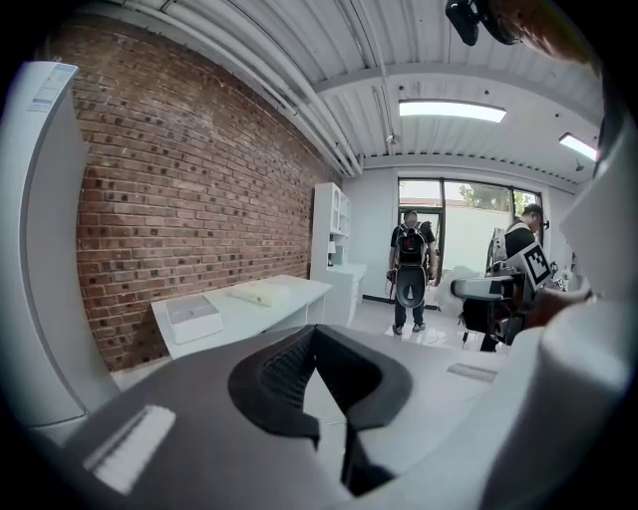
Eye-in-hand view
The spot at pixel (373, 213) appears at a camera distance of 2.89 meters.
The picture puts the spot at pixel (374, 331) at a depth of 1.87 meters.
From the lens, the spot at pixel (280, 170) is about 1.46 meters away.
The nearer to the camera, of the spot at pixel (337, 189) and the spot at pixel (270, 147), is the spot at pixel (270, 147).
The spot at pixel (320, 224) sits 1.98 meters from the camera.
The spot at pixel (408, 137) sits 1.98 meters from the camera.
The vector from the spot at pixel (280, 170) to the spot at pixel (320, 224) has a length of 0.84 meters.
